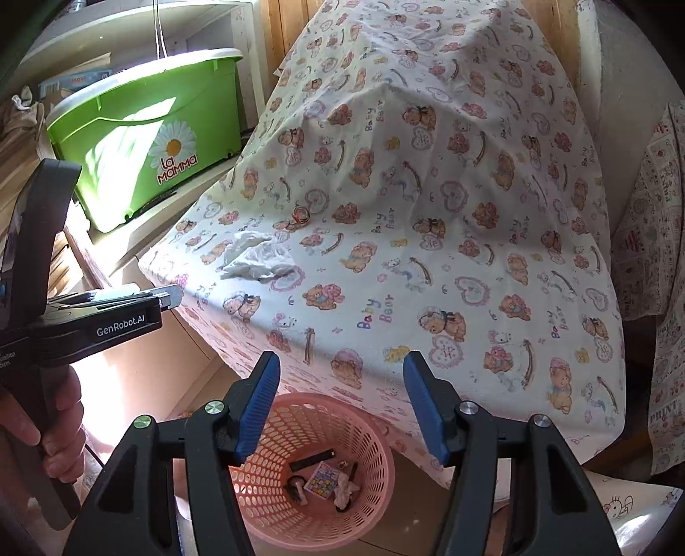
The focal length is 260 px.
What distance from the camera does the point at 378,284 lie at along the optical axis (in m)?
0.23

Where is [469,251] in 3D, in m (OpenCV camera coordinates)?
(0.134, -0.038, 0.252)

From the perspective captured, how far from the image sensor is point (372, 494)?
31.6 centimetres

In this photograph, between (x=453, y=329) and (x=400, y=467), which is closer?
(x=453, y=329)

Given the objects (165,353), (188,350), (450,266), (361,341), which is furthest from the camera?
(188,350)

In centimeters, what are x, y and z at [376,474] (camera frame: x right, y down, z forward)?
(5.4, 29.6, 33.7)

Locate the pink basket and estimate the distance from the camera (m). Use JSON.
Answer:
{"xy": [376, 452], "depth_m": 0.336}

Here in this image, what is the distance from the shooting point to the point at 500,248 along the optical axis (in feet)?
0.83

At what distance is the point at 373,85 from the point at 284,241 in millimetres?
218

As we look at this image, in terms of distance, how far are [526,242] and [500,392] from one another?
20.3 centimetres

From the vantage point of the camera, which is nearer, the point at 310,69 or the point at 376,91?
the point at 376,91

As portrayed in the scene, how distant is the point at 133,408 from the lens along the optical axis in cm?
38.9

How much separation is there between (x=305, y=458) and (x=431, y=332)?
0.46 m

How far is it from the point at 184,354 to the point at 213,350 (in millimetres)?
94

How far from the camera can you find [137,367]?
1.287ft

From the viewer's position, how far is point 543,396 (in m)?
0.13

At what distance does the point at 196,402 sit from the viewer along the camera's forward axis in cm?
56.8

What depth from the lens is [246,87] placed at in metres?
0.48
